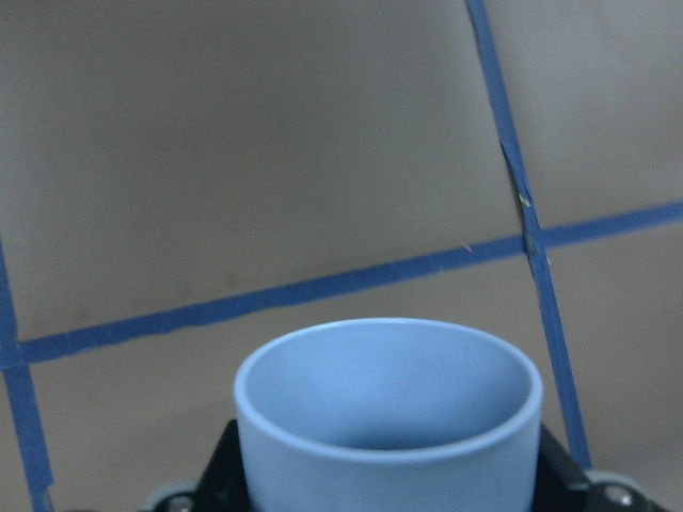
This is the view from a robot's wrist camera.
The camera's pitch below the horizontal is 79 degrees.
